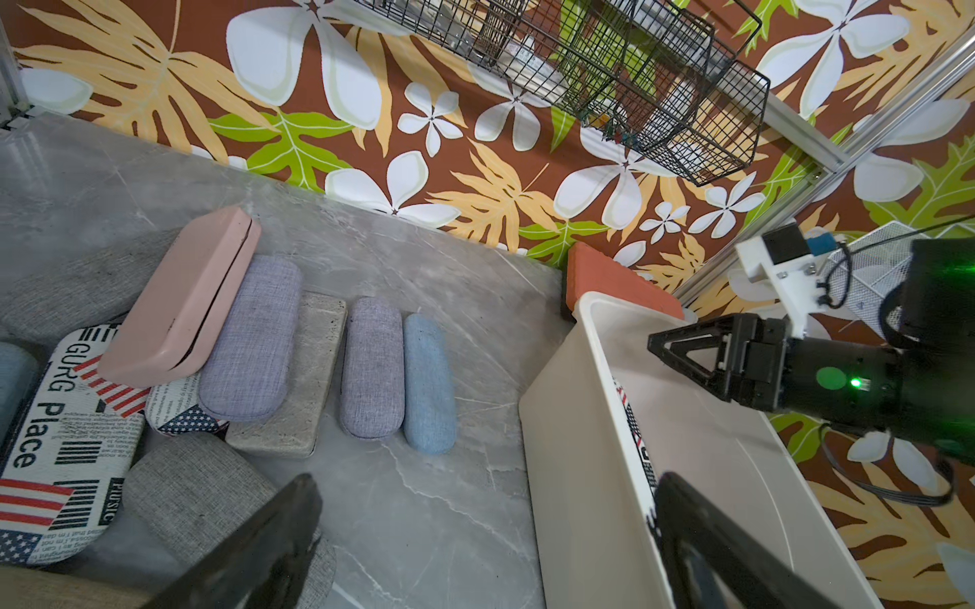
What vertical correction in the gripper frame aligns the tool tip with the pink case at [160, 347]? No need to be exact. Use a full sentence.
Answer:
For the arm to point straight at the pink case at [160, 347], its up/down shift in the gripper frame is 50 millimeters down.
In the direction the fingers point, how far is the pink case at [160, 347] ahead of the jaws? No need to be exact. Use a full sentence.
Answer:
Along where the gripper points, the separation between its tips and the pink case is 141 millimeters.
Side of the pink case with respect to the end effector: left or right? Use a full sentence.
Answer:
Relative to the gripper, the pink case is on the left.
